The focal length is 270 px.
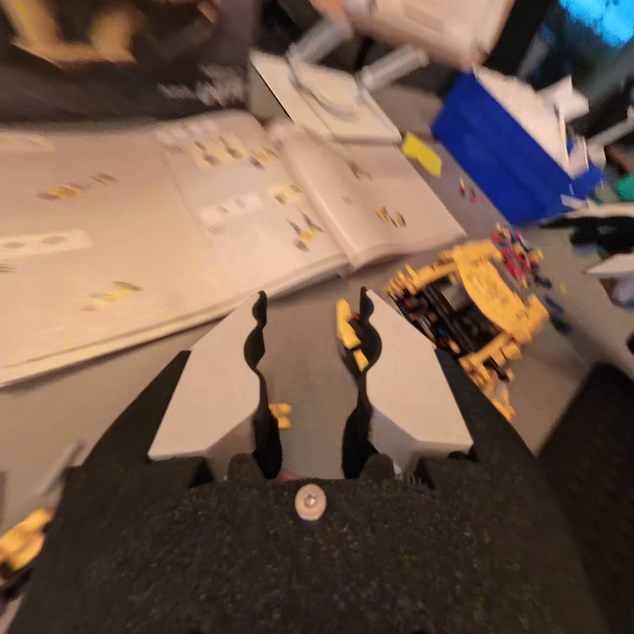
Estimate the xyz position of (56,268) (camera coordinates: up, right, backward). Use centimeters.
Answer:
(3.1, -16.7, -17.1)

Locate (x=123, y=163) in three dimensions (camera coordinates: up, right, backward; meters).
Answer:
(0.129, -0.163, -0.223)

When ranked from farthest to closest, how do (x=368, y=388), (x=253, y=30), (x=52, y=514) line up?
(x=253, y=30), (x=52, y=514), (x=368, y=388)

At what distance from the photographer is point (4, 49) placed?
0.18 metres

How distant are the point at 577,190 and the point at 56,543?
2.663ft

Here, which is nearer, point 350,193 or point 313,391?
point 313,391

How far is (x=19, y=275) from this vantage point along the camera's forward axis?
0.529ft

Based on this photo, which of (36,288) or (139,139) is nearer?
(36,288)

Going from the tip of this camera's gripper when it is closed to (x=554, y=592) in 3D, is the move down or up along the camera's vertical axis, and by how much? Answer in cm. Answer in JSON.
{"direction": "down", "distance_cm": 5.8}

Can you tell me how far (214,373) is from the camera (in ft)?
0.27

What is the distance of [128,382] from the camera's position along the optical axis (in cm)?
16.2

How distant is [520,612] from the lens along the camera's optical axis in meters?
0.04

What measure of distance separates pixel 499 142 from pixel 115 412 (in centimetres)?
64.0

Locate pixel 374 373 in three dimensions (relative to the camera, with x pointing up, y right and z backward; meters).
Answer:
(-0.018, 0.018, -0.082)

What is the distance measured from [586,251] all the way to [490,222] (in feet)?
0.55

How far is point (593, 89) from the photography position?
185.73 inches

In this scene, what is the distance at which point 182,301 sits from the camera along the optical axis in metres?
0.19

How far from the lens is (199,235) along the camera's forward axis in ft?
0.72

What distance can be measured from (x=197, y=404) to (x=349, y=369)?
6.52 inches

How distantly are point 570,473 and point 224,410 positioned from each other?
331mm

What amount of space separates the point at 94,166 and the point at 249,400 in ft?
0.84

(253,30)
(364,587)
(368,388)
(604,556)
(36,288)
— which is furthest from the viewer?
(253,30)

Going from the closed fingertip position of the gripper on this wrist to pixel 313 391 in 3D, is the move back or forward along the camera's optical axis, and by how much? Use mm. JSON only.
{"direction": "forward", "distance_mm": 52}

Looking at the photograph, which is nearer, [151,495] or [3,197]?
[151,495]

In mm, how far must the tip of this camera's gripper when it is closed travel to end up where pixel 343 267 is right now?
105

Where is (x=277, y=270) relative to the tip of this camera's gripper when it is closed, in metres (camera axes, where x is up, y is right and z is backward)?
(0.024, -0.032, -0.063)

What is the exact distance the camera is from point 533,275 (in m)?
0.44
